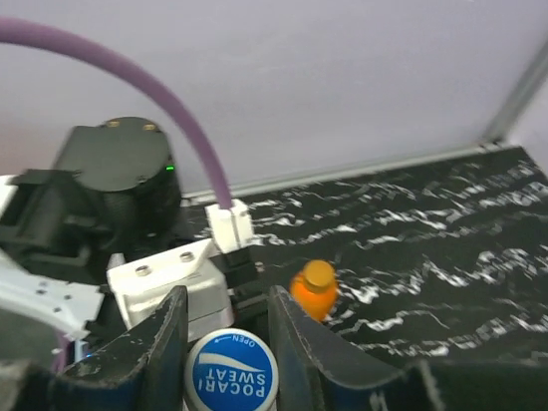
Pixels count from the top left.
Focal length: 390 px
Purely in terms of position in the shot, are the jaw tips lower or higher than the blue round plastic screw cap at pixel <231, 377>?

higher

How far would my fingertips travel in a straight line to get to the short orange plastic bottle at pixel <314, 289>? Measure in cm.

38.7 cm

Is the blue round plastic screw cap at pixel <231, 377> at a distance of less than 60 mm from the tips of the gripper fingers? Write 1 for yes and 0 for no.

1

